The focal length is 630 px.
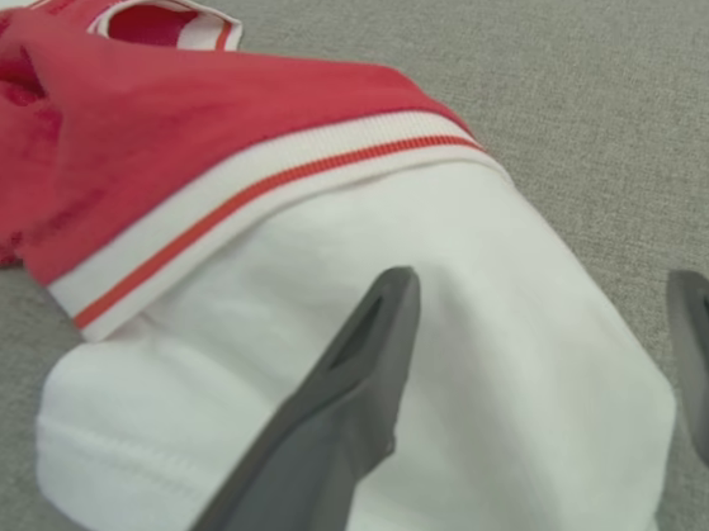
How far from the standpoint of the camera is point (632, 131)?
0.196 m

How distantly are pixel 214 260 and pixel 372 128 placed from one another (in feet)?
0.137

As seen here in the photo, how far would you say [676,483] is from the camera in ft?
0.401

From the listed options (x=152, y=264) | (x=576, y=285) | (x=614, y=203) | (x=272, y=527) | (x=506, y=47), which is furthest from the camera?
(x=506, y=47)

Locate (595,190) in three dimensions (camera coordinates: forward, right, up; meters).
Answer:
(0.179, 0.072, 0.022)

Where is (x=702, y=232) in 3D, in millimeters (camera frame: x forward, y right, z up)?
(162, 98, 9)

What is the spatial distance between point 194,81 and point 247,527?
10.1cm

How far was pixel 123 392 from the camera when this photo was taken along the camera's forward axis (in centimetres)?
14.7

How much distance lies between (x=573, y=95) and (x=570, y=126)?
19 mm

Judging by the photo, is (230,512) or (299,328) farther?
(299,328)

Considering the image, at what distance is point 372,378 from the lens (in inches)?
3.45

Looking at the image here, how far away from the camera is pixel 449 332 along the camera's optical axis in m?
0.115

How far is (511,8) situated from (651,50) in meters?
0.068

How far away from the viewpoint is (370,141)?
0.130m

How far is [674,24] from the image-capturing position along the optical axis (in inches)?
9.77

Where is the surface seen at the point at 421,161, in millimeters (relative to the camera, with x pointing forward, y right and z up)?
(127, 14, 21)

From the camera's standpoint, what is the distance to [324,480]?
0.076 metres

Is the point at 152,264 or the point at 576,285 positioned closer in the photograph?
the point at 576,285

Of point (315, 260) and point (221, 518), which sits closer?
point (221, 518)

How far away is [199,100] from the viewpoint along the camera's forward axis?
0.141 meters

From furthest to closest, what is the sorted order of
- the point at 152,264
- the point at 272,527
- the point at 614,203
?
the point at 614,203
the point at 152,264
the point at 272,527

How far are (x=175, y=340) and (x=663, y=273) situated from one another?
120mm

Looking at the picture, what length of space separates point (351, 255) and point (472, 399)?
0.035 metres
